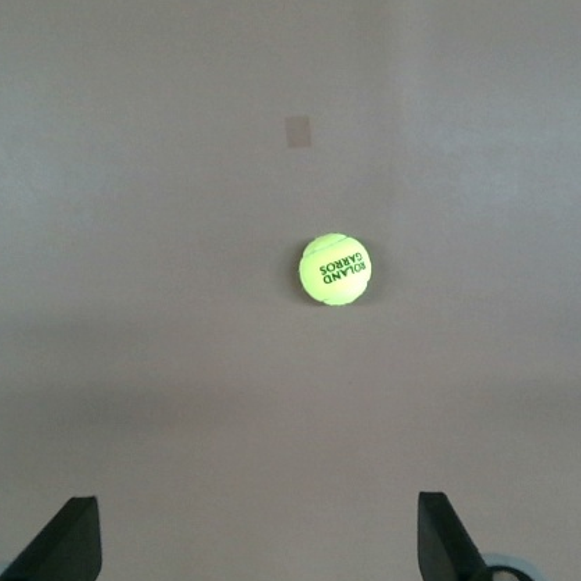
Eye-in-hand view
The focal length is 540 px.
Operator: Left/right offset of the tennis ball with respect to the end effector? (in metres) Return JSON. Use signs: + is right.
Robot: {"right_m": 0.044}
Operator: How big a vertical shift, in the gripper's frame, aims the gripper at the tennis ball? (in metres) Return JSON. Use signs: + is down.
Robot: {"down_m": -0.065}
Operator: Report the distance the tennis ball lies ahead of the fingertips along the gripper's heading. (in metres) Return JSON.
Robot: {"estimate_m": 0.333}
